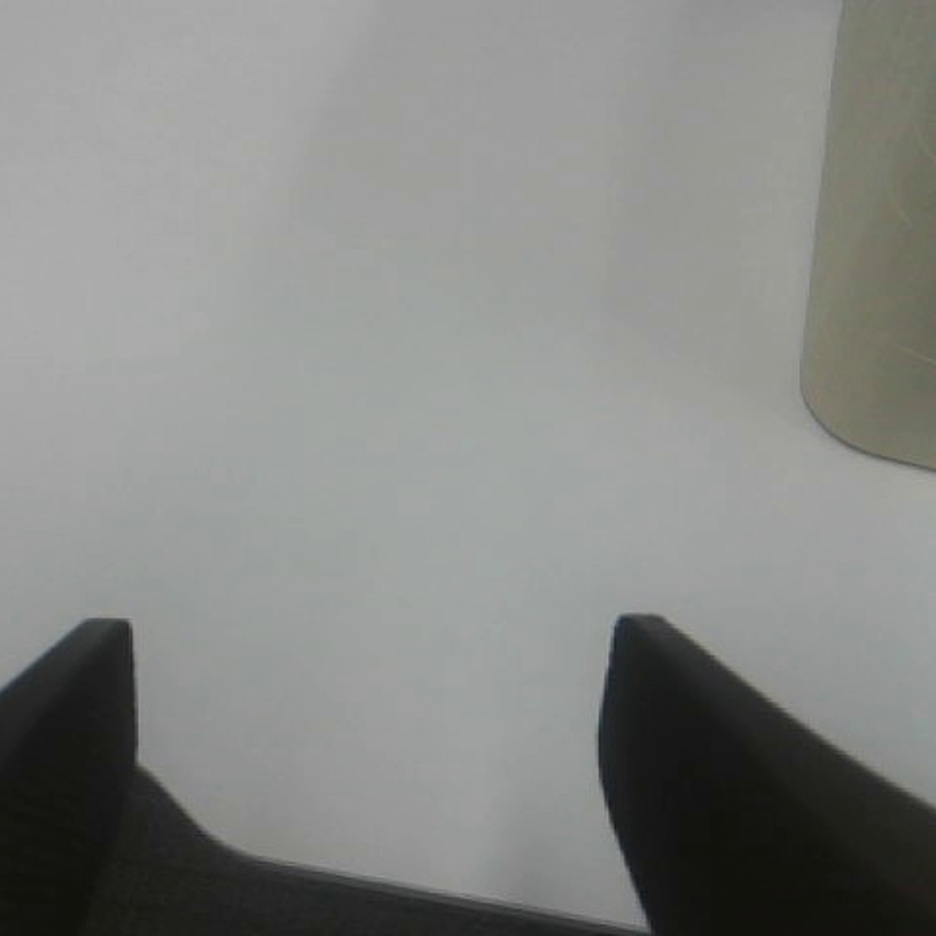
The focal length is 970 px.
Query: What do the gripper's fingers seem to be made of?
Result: They seem to be made of a dark plastic or rubber-like material.
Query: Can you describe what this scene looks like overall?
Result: A plain, pale surface with a rounded corner fills most of the view, with soft shadows across it. Part of a beige object with a curved edge shows at the right, and dark gripper parts reach in from the bottom. A darker area lies beyond the edge of the surface.
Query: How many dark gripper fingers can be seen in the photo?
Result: Two gripper fingers can be seen.
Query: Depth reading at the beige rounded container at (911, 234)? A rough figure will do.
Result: approximately 12 inches
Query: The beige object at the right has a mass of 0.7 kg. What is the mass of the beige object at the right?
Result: Its mass is 0.7 kg.
